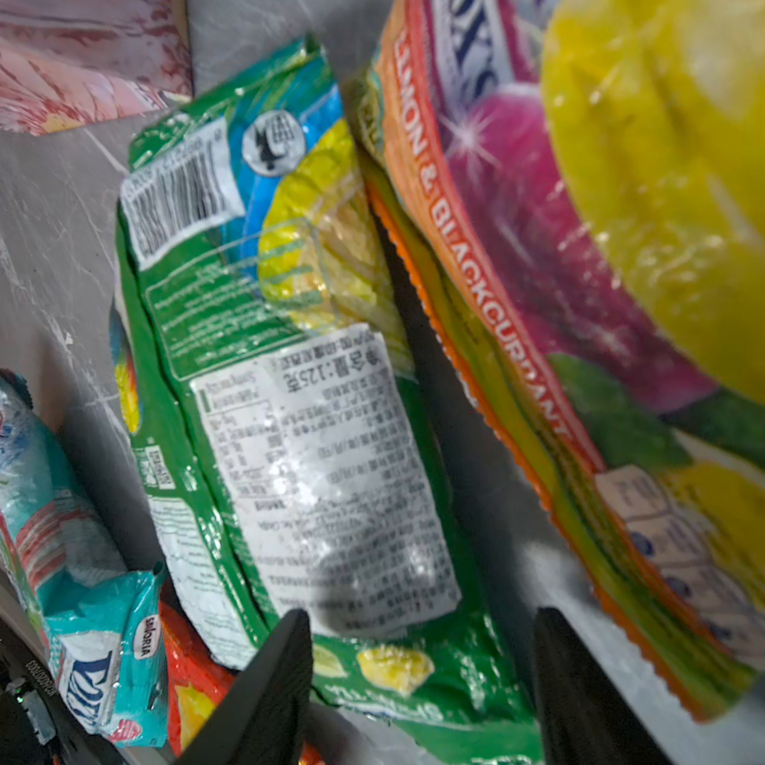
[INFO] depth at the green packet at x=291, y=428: 3.7in.
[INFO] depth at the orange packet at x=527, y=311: 2.8in.
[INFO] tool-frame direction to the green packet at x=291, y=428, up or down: Up.
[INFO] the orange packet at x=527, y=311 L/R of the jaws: Right.
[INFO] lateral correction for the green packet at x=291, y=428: Left.
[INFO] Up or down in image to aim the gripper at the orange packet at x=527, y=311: Up.
